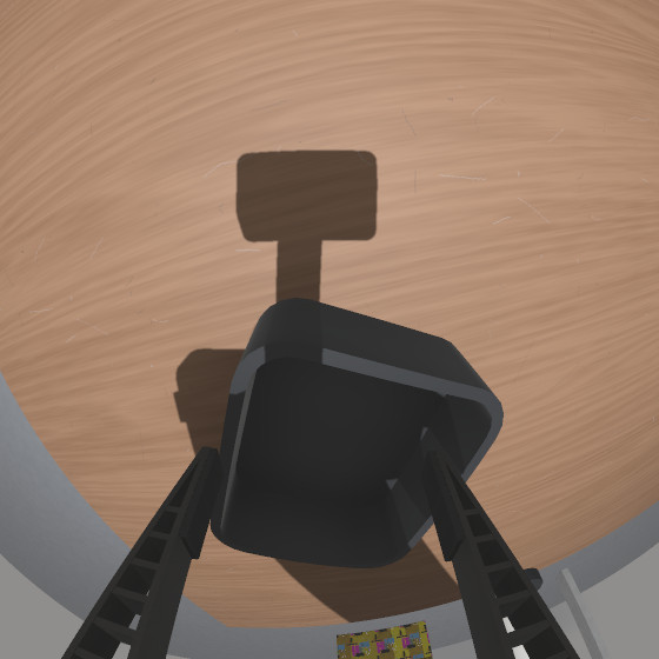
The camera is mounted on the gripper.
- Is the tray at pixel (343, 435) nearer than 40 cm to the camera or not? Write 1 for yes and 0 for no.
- 1
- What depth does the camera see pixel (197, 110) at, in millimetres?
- Somewhere near 112 mm.
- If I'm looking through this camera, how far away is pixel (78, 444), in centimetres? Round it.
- Roughly 18 cm.
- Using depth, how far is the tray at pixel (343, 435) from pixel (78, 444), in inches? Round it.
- 7 in
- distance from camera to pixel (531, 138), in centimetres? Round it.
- I'd say 12 cm.
